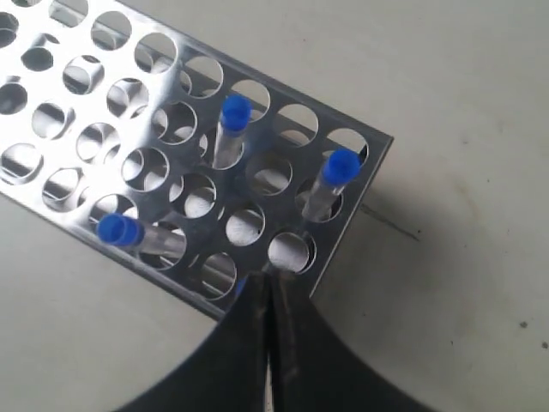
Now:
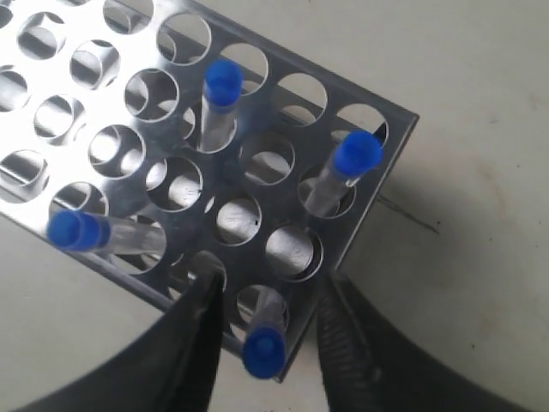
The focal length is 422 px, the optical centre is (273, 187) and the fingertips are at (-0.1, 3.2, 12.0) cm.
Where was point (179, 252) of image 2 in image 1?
[196, 253]
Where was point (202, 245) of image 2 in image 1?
[215, 247]
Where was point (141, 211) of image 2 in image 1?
[164, 218]
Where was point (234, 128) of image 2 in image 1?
[242, 149]
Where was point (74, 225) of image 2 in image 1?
[118, 225]
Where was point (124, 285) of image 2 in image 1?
[152, 279]
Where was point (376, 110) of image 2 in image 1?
[358, 133]
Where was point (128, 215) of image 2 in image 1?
[154, 222]
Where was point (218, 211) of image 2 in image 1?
[228, 219]
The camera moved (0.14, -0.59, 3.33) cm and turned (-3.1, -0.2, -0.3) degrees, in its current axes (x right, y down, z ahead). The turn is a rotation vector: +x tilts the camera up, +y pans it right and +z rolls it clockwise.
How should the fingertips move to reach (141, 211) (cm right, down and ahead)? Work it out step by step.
Same point in image 1: (164, 218)
Lens distortion: small
Corrected for the turn = (164, 218) rotated by (3.1, 0.2, 0.3) degrees = (166, 195)
Shift in x = 166 − 141 = 25 px
Pixels from centre = 166 − 273 = -107 px
Depth = (focal length × move right − pixels from centre × move ahead) ÷ shift = (422 × 0.14 − (-107) × 3.33) ÷ 25 = (59.08 − (-356.31)) ÷ 25 = 415.39 ÷ 25 = 16.6 cm
Right of the camera = (x − centre x) × depth ÷ focal length = (141 − 273) × 16.6 ÷ 422 = -5.2 cm
Down from the camera = (y − centre y) × depth ÷ focal length = (211 − 187) × 16.6 ÷ 422 = 0.9 cm
From the fingertips = (right, down, depth) − fingertips = (-5.2, 0.9, 16.6) − (-0.1, 3.2, 12.0) = (-5.1, -2.3, 4.6) cm
Between the fingers? no
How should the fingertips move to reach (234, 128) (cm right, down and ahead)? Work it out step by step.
Same point in image 1: (242, 149)
Lens distortion: small
Corrected for the turn = (242, 149) rotated by (3.1, 0.2, 0.3) degrees = (244, 126)
Shift in x = 244 − 234 = 10 px
Pixels from centre = 244 − 273 = -29 px
Depth = (focal length × move right − pixels from centre × move ahead) ÷ shift = (422 × 0.14 − (-29) × 3.33) ÷ 10 = (59.08 − (-96.57)) ÷ 10 = 155.65 ÷ 10 = 15.6 cm
Right of the camera = (x − centre x) × depth ÷ focal length = (234 − 273) × 15.6 ÷ 422 = -1.4 cm
Down from the camera = (y − centre y) × depth ÷ focal length = (128 − 187) × 15.6 ÷ 422 = -2.2 cm
From the fingertips = (right, down, depth) − fingertips = (-1.4, -2.2, 15.6) − (-0.1, 3.2, 12.0) = (-1.3, -5.4, 3.6) cm
Between the fingers? no
